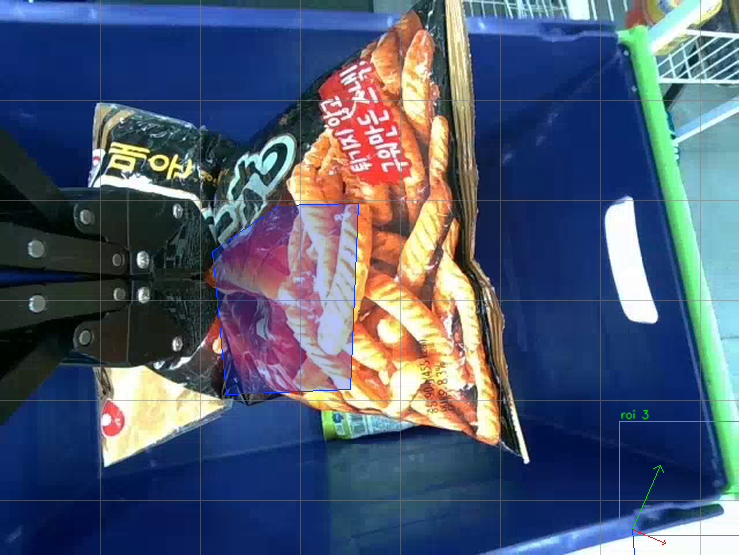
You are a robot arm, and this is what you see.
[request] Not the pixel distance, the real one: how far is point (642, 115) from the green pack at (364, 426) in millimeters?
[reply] Approximately 136 millimetres
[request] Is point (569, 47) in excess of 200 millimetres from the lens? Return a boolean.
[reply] False
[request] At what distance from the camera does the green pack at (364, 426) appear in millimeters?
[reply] Approximately 175 millimetres
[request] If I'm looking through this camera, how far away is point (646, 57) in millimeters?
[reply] Approximately 109 millimetres
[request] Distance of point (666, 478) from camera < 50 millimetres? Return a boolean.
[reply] False
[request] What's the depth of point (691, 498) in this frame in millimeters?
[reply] Approximately 94 millimetres
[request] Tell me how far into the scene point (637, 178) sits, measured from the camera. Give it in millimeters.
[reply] Approximately 113 millimetres
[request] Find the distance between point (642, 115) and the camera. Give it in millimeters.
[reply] Approximately 110 millimetres
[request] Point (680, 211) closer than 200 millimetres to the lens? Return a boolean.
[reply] True
